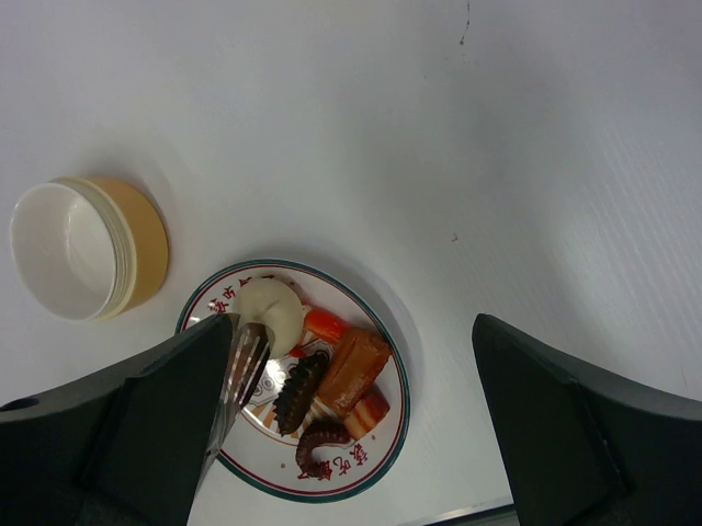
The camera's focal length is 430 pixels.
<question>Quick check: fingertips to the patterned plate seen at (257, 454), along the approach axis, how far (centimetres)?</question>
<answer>approx. 3.1 centimetres</answer>
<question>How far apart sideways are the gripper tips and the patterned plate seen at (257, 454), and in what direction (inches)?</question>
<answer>left by 3.2 inches</answer>
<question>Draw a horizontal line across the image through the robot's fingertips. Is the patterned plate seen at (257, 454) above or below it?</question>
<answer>below</answer>
